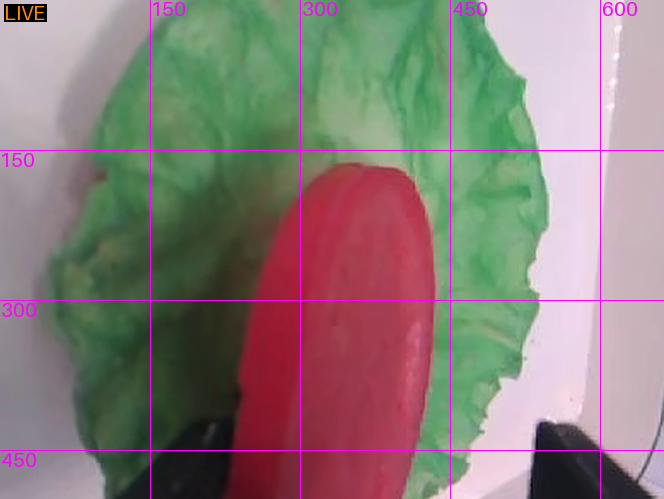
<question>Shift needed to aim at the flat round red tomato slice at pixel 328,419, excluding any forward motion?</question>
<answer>Move the gripper 0.8 cm to the left and 0.7 cm up.</answer>
